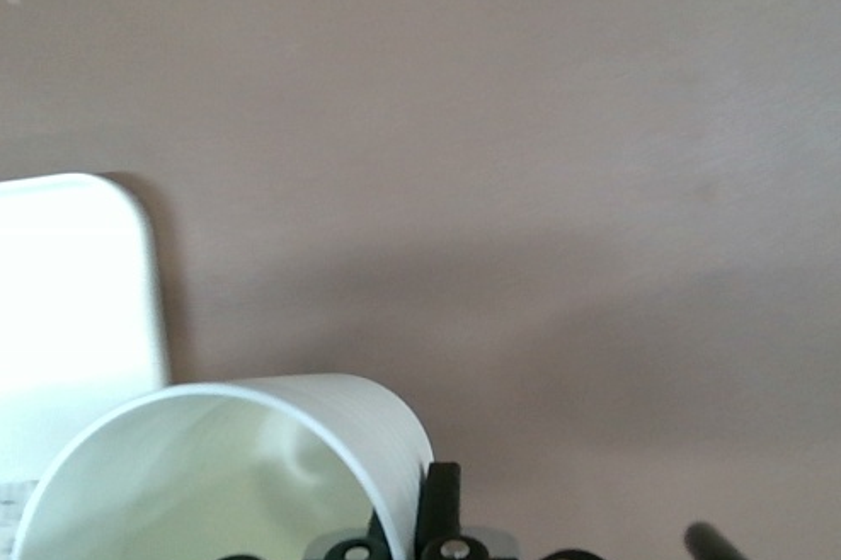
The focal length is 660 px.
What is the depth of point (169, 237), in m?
0.311
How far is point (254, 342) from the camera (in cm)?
30.8
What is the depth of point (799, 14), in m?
0.263
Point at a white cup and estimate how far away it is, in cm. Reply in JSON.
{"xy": [196, 475], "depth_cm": 15.7}
